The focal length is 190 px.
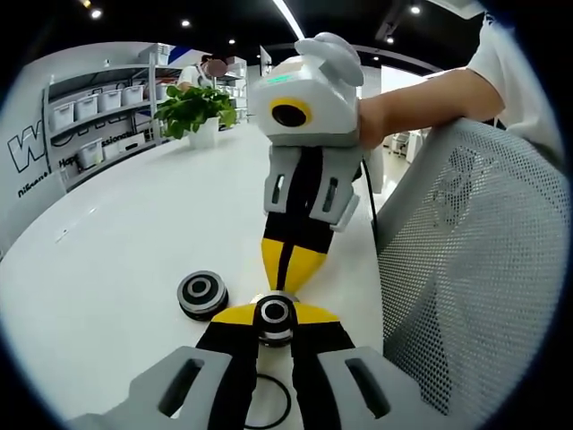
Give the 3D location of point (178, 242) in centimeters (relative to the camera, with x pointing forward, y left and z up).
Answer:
(21.0, 13.1, -3.0)

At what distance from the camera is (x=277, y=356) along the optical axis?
0.107 metres

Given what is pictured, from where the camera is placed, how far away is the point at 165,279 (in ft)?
0.527

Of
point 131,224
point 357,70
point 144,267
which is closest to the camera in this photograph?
point 357,70

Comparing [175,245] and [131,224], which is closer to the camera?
[175,245]

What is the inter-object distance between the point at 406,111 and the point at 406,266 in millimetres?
175

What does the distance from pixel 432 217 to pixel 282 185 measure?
16.4cm

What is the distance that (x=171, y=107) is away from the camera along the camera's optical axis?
0.553 m

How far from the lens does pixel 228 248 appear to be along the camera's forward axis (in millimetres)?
203

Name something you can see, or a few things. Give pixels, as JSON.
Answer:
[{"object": "loose black rubber ring", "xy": [269, 406]}, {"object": "grey mesh chair", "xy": [466, 270]}]

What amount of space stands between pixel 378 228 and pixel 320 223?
0.151 metres

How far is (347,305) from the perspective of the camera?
14.2cm

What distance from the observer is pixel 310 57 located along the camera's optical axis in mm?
93

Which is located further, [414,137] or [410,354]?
[414,137]

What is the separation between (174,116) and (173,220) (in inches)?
23.32

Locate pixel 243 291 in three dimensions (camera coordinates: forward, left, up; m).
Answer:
(0.156, 0.035, -0.065)

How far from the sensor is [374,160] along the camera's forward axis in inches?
35.16

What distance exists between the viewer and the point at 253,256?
19.4 centimetres
